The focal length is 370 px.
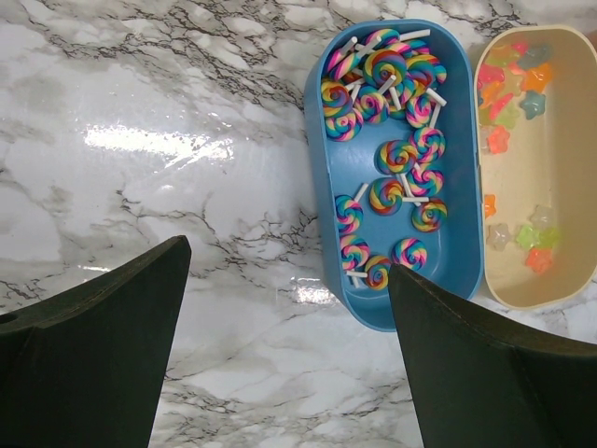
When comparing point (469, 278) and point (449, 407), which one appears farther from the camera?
point (469, 278)

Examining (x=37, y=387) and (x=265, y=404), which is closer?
(x=37, y=387)

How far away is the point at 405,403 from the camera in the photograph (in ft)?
0.973

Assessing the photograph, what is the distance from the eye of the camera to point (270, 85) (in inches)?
9.53

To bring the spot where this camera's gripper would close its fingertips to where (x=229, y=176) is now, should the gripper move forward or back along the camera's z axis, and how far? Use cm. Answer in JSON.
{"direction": "forward", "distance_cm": 9.4}

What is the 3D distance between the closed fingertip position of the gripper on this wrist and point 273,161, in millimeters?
119

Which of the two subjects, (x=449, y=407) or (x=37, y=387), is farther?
(x=449, y=407)

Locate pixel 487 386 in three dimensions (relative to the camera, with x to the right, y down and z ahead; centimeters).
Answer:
(3.7, 3.2, 7.3)

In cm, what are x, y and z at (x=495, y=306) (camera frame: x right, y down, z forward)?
(16.4, 6.5, 30.4)

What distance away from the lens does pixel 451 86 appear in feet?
0.784

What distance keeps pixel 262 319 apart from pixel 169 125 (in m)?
0.145

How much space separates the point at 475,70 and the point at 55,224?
0.913 ft

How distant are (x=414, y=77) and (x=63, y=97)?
215mm

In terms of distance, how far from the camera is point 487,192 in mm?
283

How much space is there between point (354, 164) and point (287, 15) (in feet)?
0.353

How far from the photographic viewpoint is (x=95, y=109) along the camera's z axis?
22.1 centimetres

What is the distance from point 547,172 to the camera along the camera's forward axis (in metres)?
0.291

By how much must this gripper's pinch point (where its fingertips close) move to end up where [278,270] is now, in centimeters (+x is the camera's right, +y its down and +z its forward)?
(-1.0, 1.1, 11.0)

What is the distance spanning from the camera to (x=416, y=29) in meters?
0.219

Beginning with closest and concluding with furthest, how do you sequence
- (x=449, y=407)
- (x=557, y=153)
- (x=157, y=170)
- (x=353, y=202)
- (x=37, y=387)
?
(x=37, y=387) < (x=449, y=407) < (x=157, y=170) < (x=353, y=202) < (x=557, y=153)

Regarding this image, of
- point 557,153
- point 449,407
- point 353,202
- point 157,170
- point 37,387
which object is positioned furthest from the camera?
point 557,153

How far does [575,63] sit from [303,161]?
8.06 inches

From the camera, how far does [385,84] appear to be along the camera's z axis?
223 millimetres

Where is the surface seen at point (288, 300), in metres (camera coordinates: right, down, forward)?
(-0.009, 0.051, 0.263)

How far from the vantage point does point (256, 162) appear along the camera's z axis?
24.6 cm

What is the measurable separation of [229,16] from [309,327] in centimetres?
21.8

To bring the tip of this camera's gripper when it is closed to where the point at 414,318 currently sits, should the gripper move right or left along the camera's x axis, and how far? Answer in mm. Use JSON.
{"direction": "right", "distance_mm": 43}
